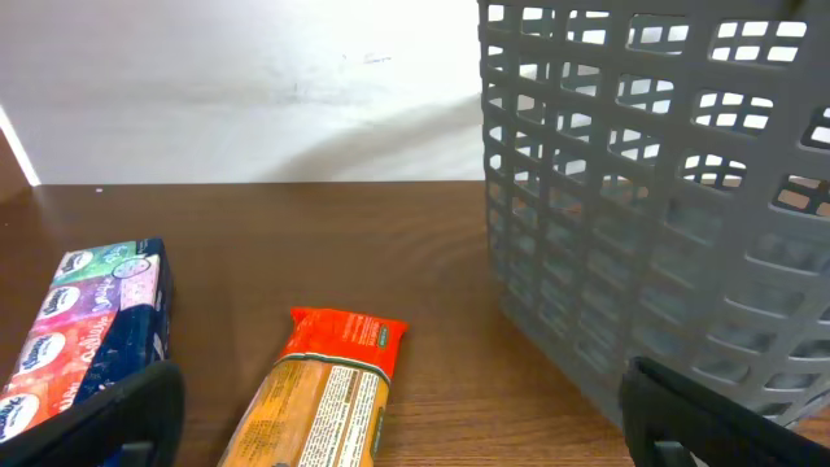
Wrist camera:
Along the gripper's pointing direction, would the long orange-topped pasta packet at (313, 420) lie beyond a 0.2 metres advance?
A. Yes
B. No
B.
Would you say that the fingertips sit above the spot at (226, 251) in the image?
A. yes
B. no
B.
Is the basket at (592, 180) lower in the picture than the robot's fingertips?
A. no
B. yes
A.
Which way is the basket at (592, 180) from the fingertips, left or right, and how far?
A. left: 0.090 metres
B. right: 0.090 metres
B.
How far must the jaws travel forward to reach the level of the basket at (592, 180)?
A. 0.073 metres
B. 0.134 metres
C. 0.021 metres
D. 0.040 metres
B.
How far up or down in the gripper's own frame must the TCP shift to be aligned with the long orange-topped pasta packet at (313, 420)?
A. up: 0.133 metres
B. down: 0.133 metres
B.
